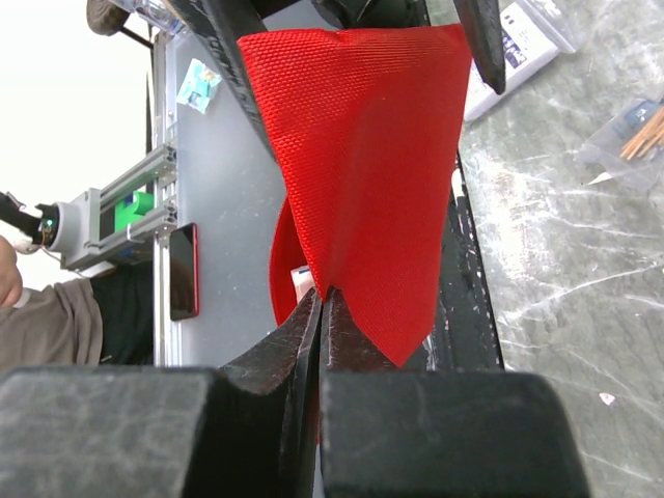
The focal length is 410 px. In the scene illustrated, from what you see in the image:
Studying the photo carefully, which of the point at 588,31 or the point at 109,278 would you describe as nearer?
the point at 588,31

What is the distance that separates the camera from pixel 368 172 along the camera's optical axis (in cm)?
14.0

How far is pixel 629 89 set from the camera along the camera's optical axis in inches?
13.18

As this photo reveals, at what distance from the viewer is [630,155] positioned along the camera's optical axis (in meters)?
0.327

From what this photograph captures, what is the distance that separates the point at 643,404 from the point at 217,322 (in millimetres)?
518

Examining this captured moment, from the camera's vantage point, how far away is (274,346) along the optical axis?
0.092 m

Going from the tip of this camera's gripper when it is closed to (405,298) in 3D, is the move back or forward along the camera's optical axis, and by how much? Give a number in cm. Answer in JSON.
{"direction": "forward", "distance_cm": 3.1}

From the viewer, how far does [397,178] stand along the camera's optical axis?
154mm

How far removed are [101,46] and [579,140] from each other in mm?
1877

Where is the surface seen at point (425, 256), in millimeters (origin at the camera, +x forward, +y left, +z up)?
(184, -39, -4)

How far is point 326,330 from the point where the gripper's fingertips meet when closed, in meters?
0.047

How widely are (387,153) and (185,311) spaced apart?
59.7cm

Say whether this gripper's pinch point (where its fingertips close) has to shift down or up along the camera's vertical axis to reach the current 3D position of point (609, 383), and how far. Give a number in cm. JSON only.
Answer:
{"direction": "down", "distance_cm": 8.8}

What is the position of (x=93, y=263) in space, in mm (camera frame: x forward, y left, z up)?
(907, 550, -36)

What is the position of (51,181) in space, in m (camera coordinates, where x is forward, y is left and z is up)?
(1.457, 1.039, 0.237)

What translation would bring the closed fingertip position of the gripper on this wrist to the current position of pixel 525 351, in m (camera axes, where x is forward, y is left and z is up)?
(0.205, -0.168, -0.073)

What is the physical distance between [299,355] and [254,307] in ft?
1.637

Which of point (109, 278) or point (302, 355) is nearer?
point (302, 355)

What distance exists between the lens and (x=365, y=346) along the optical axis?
0.301 feet

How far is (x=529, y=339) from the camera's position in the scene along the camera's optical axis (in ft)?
1.161

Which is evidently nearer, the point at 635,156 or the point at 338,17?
the point at 635,156

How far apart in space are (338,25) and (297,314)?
1.307 feet

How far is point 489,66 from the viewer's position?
0.123 m

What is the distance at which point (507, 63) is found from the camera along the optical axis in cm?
37.6

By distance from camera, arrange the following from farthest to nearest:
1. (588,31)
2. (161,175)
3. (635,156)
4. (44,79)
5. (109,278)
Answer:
(44,79) > (109,278) > (161,175) > (588,31) > (635,156)

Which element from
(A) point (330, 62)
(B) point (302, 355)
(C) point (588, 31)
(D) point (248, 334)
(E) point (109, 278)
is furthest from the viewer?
(E) point (109, 278)

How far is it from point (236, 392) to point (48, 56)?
194.4 centimetres
